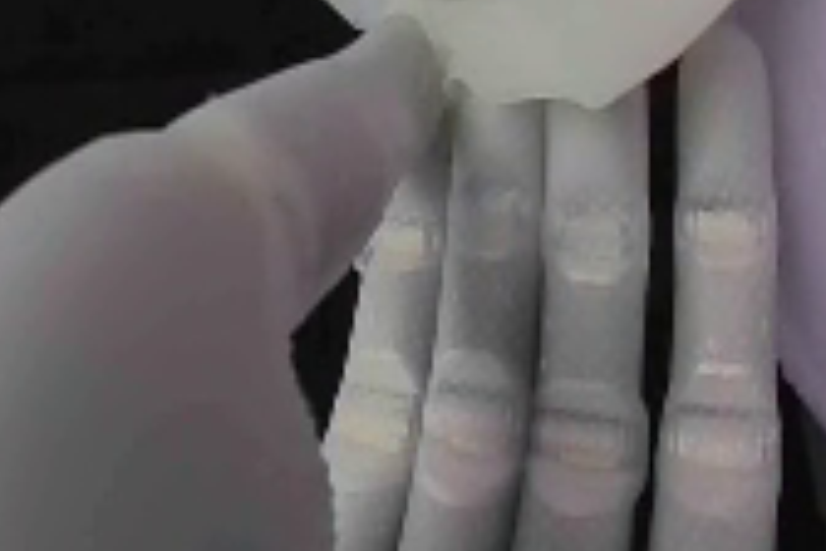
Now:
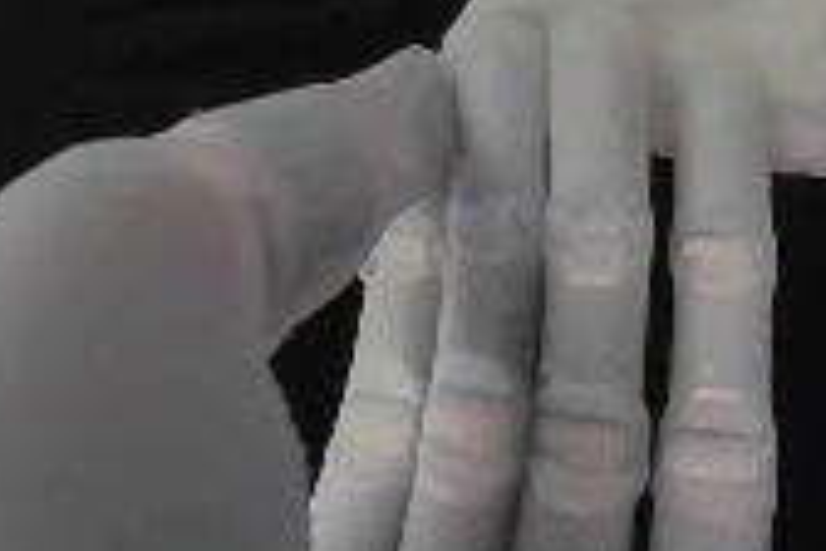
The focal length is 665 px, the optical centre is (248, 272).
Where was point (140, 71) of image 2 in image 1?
[49, 141]
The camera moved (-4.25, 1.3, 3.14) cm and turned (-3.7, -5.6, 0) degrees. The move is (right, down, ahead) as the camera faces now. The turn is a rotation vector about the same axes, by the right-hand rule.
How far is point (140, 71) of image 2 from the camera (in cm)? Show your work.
Match in image 1: (49, 141)
Lens distortion: too large to triangulate
Depth ≈ 87.6 cm
